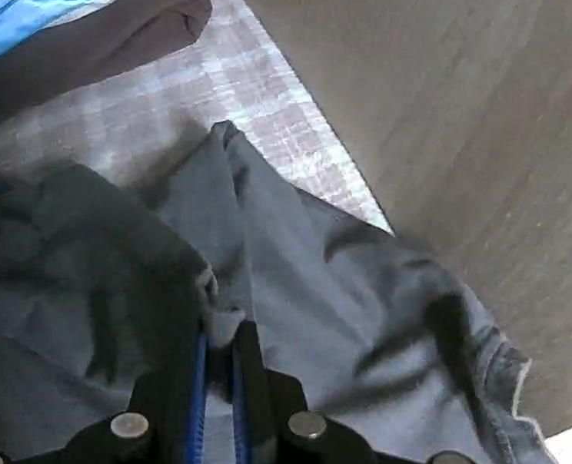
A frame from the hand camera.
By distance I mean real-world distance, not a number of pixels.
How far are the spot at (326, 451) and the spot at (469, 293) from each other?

Around 0.149 m, point to point.

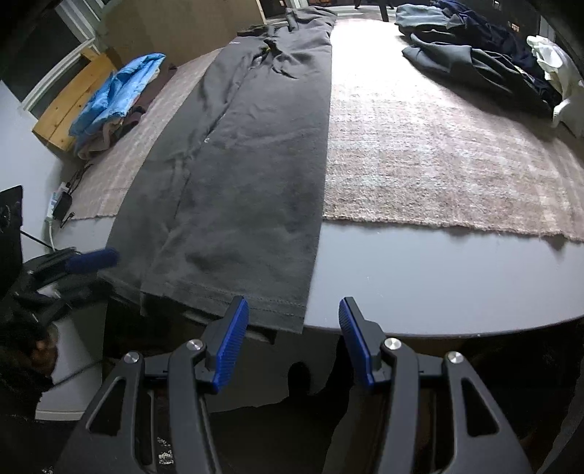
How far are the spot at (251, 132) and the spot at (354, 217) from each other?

Around 0.132 m, point to point.

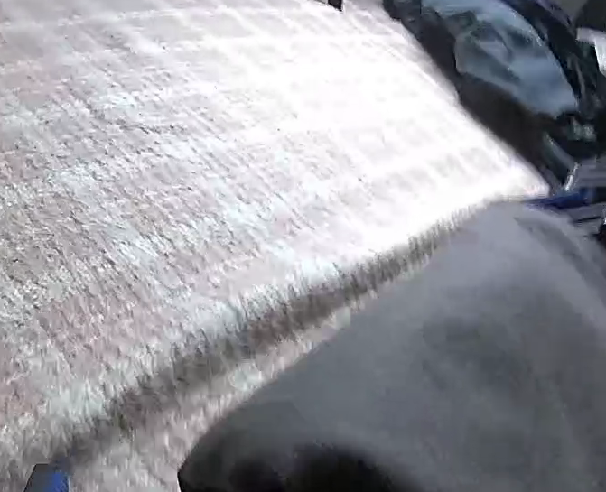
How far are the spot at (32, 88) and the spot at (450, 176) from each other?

Around 0.219 m, point to point.

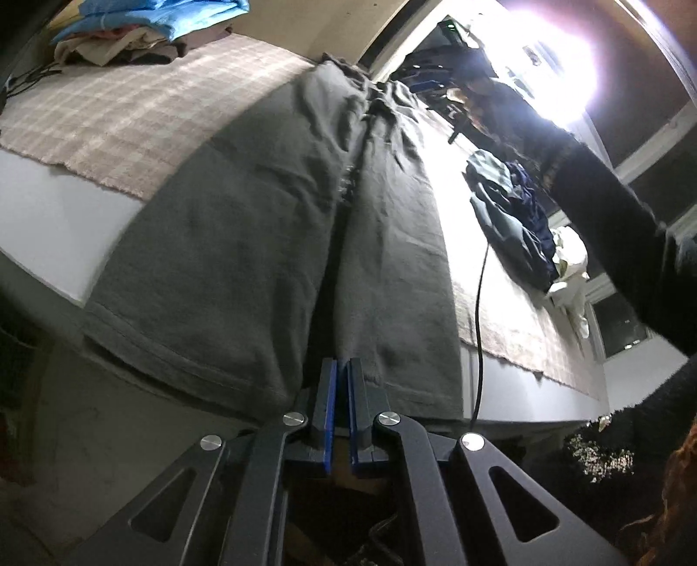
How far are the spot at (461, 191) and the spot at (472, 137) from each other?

Around 0.495 m, point to point.

